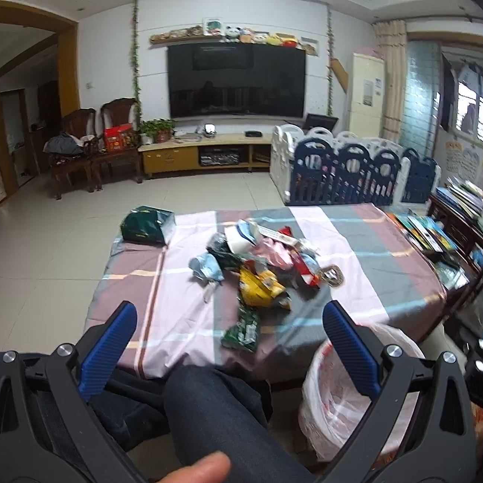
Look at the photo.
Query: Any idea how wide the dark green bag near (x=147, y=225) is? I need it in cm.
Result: Looks like 11.7 cm.
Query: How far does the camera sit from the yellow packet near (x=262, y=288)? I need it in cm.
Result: Approximately 40.8 cm.
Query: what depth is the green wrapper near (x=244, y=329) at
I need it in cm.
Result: 39.9 cm or so.
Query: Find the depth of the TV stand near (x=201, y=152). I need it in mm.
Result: I'd estimate 2392 mm.
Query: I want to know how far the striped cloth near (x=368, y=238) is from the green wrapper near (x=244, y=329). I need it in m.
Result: About 0.551 m, straight-line.
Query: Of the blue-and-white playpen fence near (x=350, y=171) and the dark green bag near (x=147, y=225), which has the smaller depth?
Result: the dark green bag
